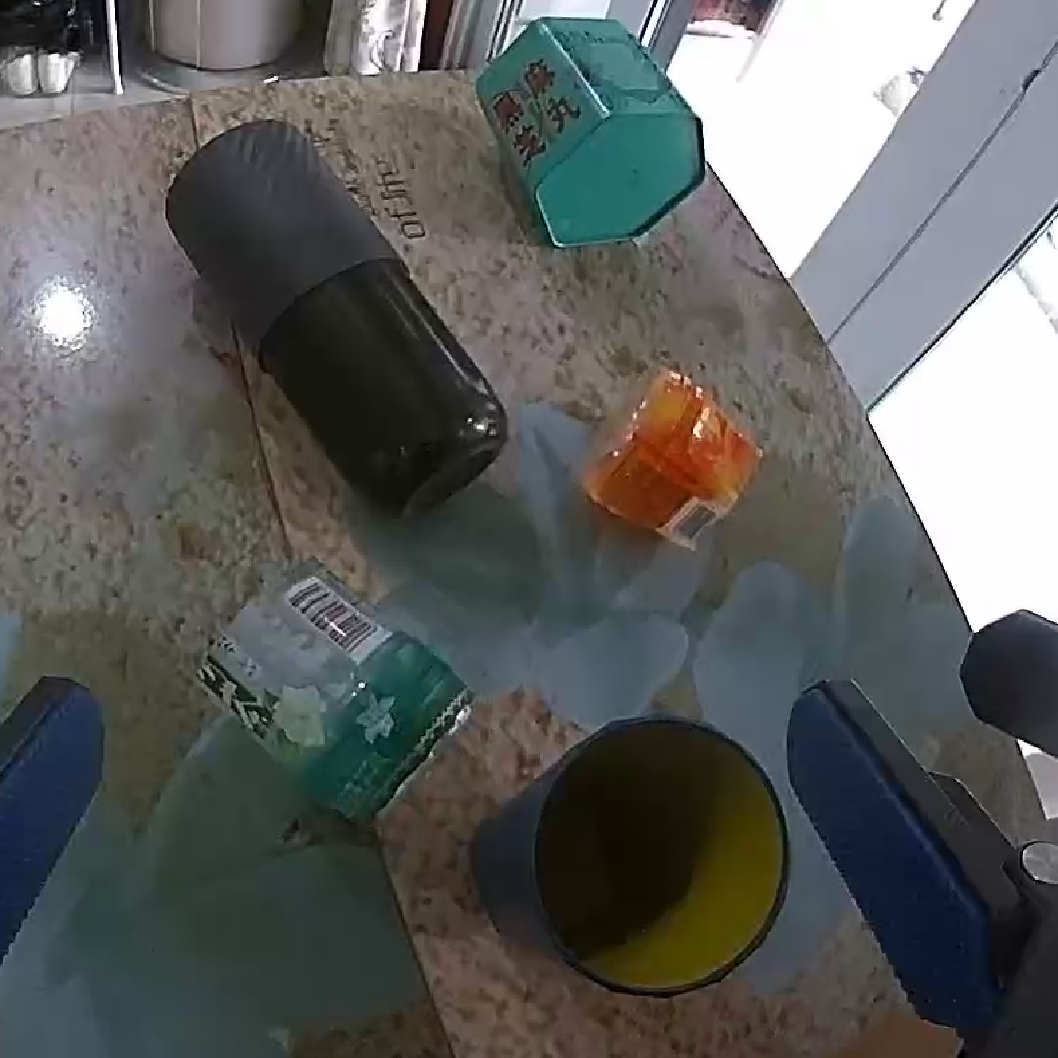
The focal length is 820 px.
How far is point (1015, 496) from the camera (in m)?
1.535
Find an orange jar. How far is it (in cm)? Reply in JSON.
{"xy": [668, 459], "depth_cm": 31.6}
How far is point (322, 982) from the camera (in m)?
0.248
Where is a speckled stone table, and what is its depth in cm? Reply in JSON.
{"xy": [4, 432], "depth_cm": 32.7}
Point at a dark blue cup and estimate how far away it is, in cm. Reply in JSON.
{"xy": [641, 860], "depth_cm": 26.9}
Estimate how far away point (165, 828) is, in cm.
26.5
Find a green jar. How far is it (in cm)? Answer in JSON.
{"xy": [338, 699], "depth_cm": 24.2}
